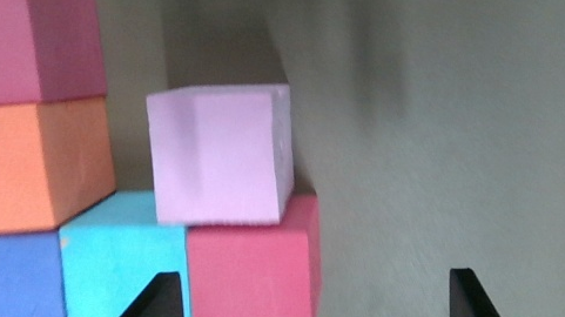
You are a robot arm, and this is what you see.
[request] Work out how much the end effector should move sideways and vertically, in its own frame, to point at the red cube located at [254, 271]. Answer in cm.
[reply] left 3.3 centimeters, down 2.4 centimeters
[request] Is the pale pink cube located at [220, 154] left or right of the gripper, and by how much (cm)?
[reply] left 4.8 centimeters
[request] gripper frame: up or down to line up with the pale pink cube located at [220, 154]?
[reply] up
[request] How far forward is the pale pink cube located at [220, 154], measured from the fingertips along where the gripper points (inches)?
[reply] approx. 2.1 inches
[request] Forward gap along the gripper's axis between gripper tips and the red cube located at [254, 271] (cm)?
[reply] approx. 5.1 centimeters
